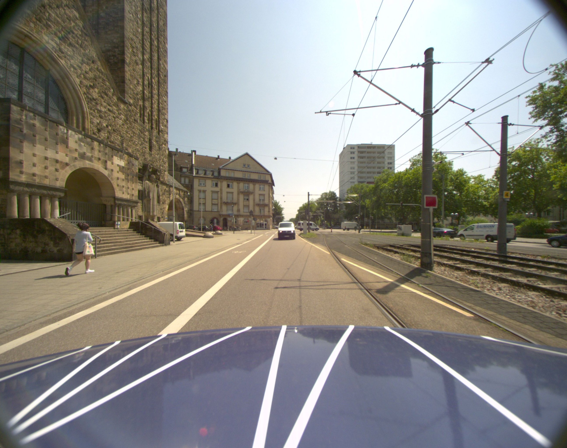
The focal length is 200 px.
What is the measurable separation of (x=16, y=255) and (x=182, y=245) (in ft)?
28.4

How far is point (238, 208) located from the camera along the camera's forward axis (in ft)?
201

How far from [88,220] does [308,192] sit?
2969cm

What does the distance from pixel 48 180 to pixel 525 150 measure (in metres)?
84.6

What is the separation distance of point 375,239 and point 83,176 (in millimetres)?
24613

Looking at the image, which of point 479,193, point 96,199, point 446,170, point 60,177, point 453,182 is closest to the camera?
point 60,177

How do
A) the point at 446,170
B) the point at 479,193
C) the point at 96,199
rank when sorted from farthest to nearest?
the point at 479,193, the point at 446,170, the point at 96,199

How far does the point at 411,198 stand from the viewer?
53050 millimetres

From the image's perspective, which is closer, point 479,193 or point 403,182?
point 403,182

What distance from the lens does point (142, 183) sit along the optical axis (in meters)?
21.2

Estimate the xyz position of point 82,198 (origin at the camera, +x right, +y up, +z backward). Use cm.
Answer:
(-1457, 199, -1435)

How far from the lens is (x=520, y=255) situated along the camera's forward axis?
34.4 feet

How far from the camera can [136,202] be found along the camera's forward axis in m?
15.5

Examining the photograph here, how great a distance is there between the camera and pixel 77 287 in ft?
18.3

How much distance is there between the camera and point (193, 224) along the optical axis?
55906mm

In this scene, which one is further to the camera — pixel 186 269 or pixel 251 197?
pixel 251 197

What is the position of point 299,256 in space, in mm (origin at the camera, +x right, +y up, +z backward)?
(778, -1528, -10179)

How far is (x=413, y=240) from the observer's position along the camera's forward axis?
18891 mm

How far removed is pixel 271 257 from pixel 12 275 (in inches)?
359

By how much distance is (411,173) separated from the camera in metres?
52.1

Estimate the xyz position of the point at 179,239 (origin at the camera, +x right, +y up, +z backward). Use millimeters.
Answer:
(-10607, -1365, -20106)

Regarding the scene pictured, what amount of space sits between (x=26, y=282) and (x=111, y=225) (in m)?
8.85

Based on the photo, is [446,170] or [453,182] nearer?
[446,170]
